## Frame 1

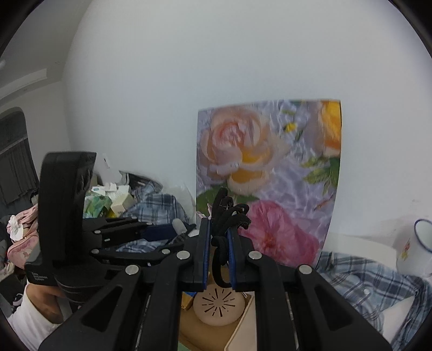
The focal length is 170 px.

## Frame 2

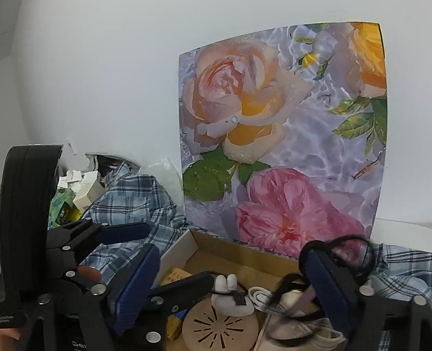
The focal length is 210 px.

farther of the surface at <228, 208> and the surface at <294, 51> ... the surface at <228, 208>
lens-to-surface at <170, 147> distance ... 47.1 cm
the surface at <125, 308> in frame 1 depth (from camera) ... 4.1 cm
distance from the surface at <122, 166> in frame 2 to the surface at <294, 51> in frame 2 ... 44.3 cm
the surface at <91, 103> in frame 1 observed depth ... 79.3 cm
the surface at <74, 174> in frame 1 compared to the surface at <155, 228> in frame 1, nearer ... the surface at <74, 174> in frame 1
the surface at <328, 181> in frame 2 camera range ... 21.2 cm
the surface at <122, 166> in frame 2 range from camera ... 48.8 cm
